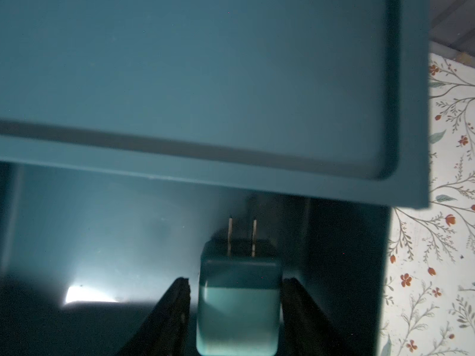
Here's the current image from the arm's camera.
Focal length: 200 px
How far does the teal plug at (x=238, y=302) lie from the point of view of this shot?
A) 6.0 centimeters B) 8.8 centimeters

B

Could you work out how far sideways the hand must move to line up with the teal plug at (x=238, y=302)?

0.1 centimeters left

